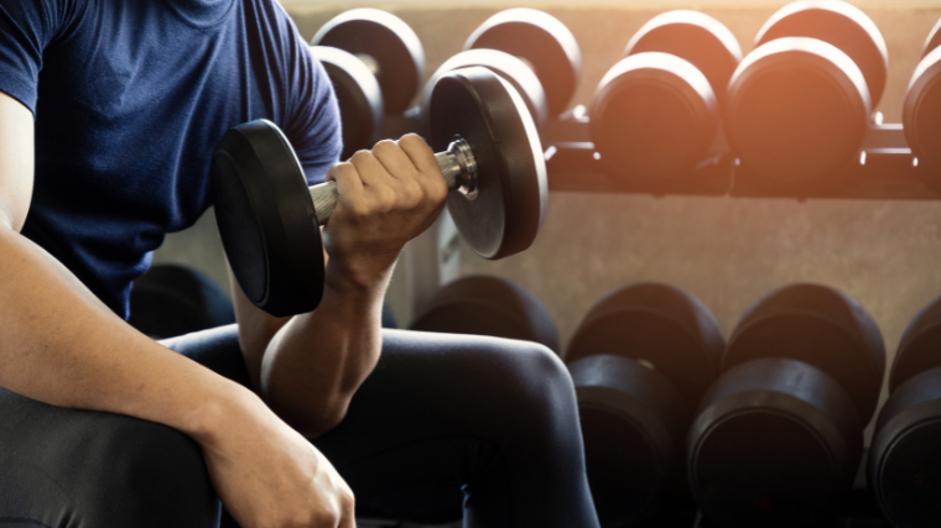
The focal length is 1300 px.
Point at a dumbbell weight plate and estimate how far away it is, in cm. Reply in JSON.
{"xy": [268, 220], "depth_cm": 108.8}
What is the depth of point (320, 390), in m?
1.244
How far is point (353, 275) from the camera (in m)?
1.185
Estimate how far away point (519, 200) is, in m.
1.163
